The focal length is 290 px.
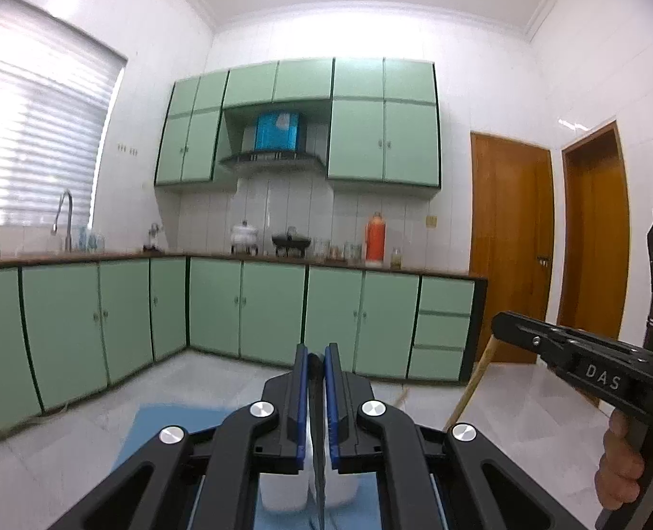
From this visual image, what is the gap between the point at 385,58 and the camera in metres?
1.781

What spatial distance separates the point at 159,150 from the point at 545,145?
11.503 ft

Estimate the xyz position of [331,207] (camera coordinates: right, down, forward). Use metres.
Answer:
(0.046, -0.462, 2.335)

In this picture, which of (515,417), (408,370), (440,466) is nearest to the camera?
(440,466)

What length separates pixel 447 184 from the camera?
2.177 m

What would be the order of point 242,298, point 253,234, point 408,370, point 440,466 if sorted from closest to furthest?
1. point 440,466
2. point 408,370
3. point 242,298
4. point 253,234

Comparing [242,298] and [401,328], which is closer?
[401,328]

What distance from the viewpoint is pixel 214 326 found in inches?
78.67

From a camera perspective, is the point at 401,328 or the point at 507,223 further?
the point at 507,223

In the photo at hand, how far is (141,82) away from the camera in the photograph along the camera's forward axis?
1716mm

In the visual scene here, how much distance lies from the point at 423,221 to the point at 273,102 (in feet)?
4.885

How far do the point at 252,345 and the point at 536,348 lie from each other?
6.551 ft

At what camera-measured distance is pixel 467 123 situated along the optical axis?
2118mm

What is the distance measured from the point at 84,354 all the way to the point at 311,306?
1396 mm

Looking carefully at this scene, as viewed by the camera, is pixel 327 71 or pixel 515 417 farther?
pixel 327 71

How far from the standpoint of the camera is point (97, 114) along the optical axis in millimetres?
1393

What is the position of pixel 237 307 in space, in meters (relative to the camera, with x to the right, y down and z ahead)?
(-0.614, 0.293, 1.957)

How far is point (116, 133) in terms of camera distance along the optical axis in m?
1.622

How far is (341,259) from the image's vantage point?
1965mm

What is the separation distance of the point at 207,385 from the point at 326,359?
175.3 centimetres

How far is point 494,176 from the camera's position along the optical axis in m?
2.110

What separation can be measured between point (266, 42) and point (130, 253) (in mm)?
2499

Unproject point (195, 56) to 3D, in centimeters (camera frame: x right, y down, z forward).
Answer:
(-134.7, -222.5, 227.9)
